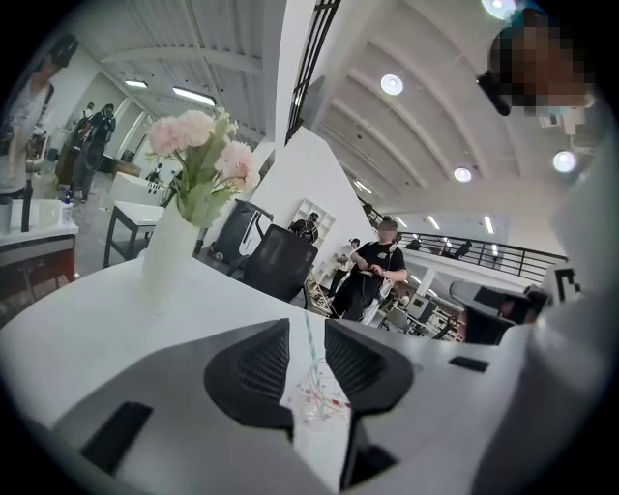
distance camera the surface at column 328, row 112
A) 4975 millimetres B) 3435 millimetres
A)
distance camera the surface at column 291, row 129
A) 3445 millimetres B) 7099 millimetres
A)
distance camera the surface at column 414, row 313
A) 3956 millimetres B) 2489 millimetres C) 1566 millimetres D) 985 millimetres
B)
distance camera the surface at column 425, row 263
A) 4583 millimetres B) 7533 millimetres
A)
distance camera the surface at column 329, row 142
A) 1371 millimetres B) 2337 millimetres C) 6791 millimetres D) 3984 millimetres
C)
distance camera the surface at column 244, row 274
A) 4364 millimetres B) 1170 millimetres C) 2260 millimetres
B)
